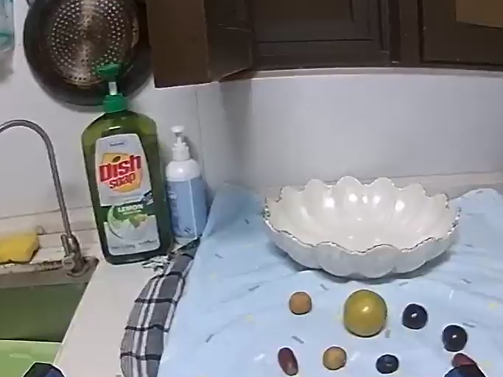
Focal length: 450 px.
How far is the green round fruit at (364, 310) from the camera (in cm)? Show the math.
Actual span ≈ 5.0 cm
Endpoints: (364, 289), (364, 336)
Span in the image = 336 − 289 = 47 px
Distance = focal length × actual span / span in the image = 450 × 5.0 / 47 = 47.9 cm
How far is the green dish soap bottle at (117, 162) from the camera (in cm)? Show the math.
Actual span ≈ 11.1 cm
Endpoints: (85, 168), (160, 156)
Span in the image = √((160 − 85)² + (168 − 156)²) = 76 px
Distance = focal length × actual span / span in the image = 450 × 11.1 / 76 = 65.7 cm
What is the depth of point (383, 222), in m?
0.71
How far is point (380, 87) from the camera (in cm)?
71.5
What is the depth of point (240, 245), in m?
0.70
